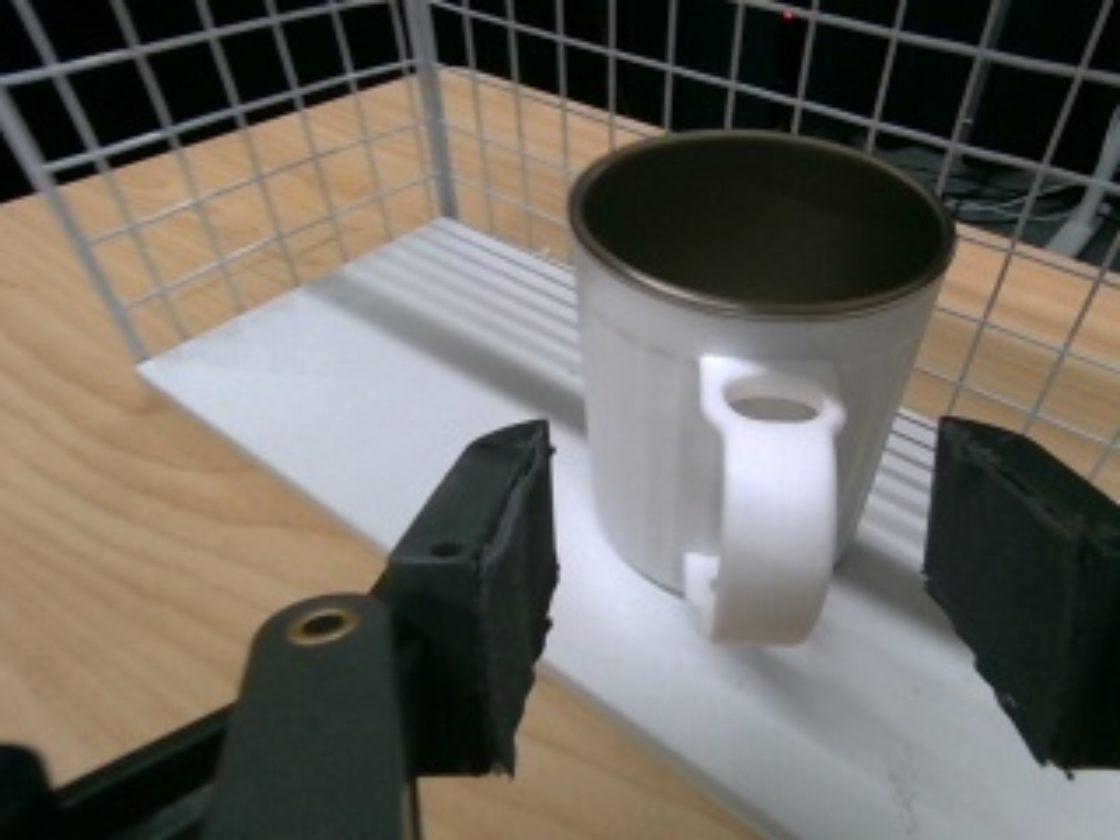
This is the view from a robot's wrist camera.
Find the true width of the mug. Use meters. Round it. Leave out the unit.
0.08

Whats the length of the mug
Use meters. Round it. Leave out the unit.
0.13

